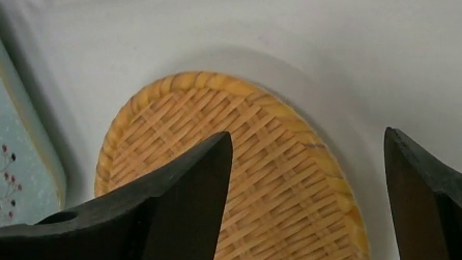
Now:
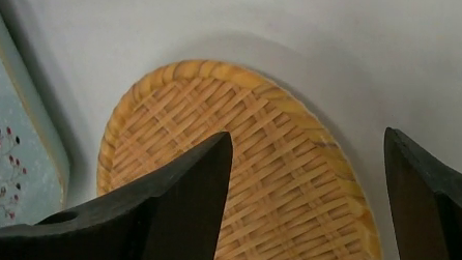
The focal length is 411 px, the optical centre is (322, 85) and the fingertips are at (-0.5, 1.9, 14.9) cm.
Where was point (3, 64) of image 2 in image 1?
[3, 82]
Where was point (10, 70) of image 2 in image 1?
[10, 89]
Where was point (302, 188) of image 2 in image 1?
[294, 188]
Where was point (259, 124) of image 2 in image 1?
[252, 130]
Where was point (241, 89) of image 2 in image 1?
[235, 97]
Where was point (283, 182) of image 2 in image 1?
[275, 185]
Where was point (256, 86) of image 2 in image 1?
[249, 94]
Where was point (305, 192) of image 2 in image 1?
[296, 192]
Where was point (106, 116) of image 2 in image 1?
[104, 129]
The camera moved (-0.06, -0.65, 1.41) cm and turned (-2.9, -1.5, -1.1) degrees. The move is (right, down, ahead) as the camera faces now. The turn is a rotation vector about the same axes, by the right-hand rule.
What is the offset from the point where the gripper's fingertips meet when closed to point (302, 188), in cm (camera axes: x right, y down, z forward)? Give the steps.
In image 1: (294, 188)
Lens distortion: small
Corrected for the turn = (294, 188) rotated by (2.9, 1.5, 1.1) degrees = (303, 166)
Shift in y = 166 - 188 = -22 px
Pixels from centre = 166 - 85 = 81 px
Depth = (focal length × move down - pixels from centre × move ahead) / shift = (411 × (-0.65) - 81 × 1.41) / (-22) = (-267.15 - 114.21) / (-22) = -381.36 / (-22) = 17.3 cm
Right of the camera = (x - centre x) × depth / focal length = (302 - 322) × 17.3 / 411 = -0.8 cm
Down from the camera = (y - centre y) × depth / focal length = (188 - 85) × 17.3 / 411 = 4.3 cm
Offset = (right, down, depth) - fingertips = (-0.8, 4.3, 17.3) - (-0.5, 1.9, 14.9) = (-0.3, 2.4, 2.4) cm
Between the fingers? no
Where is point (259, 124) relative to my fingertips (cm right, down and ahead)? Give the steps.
In image 1: (252, 130)
Lens distortion: small
Corrected for the turn = (252, 130) rotated by (2.9, 1.5, 1.1) degrees = (263, 108)
Shift in y = 108 - 124 = -16 px
Pixels from centre = 108 - 85 = 23 px
Depth = (focal length × move down - pixels from centre × move ahead) / shift = (411 × (-0.65) - 23 × 1.41) / (-16) = (-267.15 - 32.43) / (-16) = -299.58 / (-16) = 18.7 cm
Right of the camera = (x - centre x) × depth / focal length = (259 - 322) × 18.7 / 411 = -2.9 cm
Down from the camera = (y - centre y) × depth / focal length = (124 - 85) × 18.7 / 411 = 1.8 cm
Offset = (right, down, depth) - fingertips = (-2.9, 1.8, 18.7) - (-0.5, 1.9, 14.9) = (-2.4, -0.1, 3.8) cm
Between the fingers? no
